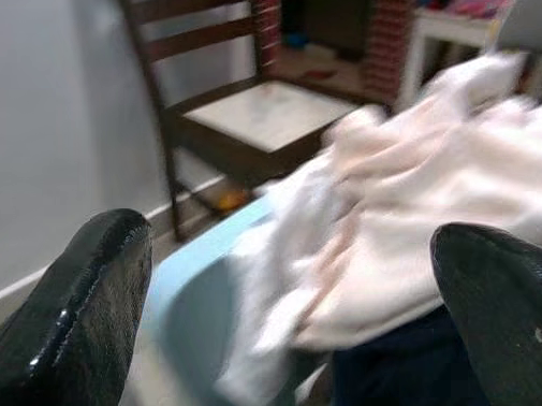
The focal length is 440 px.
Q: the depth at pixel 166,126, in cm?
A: 96.8 cm.
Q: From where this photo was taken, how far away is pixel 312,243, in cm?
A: 28.4 cm from the camera.
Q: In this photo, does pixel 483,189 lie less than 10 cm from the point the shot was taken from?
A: No
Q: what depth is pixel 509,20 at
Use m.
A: Approximately 0.820 m.
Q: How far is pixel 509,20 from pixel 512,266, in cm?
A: approx 92.1 cm
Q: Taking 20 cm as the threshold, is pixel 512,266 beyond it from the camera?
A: No
